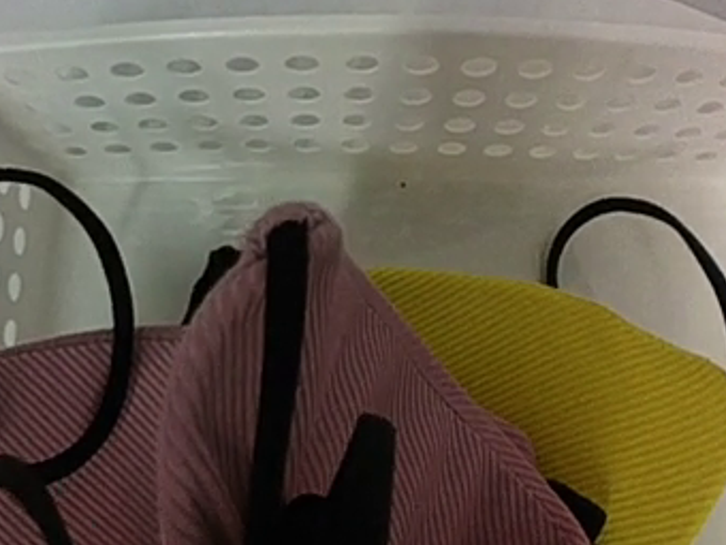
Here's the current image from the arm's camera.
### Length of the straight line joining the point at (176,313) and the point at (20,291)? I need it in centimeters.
4.9 cm

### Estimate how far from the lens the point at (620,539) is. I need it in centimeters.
14.6 cm

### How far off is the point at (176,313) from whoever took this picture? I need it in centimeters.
22.5 cm

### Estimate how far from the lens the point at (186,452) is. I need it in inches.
3.6 in

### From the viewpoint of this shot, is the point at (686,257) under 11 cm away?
No

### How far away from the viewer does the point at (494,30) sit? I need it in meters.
0.167 m

